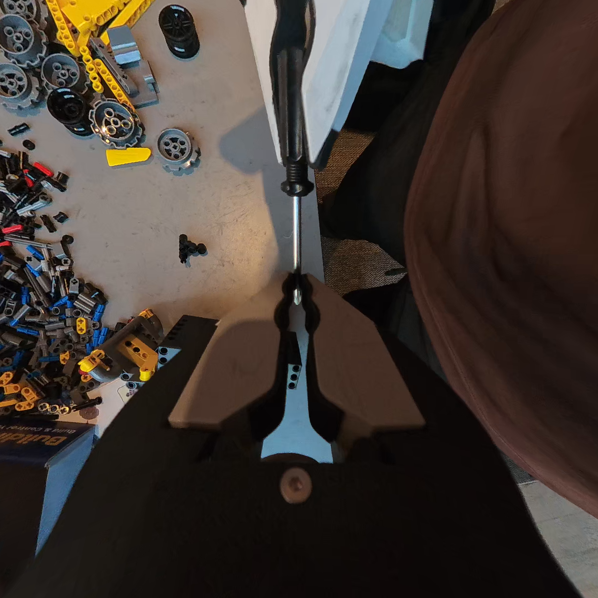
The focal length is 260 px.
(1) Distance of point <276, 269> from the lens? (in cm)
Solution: Depth: 26.9 centimeters.
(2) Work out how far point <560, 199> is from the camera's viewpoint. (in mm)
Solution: Depth: 112 millimeters.
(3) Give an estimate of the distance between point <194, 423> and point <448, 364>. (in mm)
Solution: Around 209 millimeters.
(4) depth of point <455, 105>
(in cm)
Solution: Its depth is about 18.3 centimeters.
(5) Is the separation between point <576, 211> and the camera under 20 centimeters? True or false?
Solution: true
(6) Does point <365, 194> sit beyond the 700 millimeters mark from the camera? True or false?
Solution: false
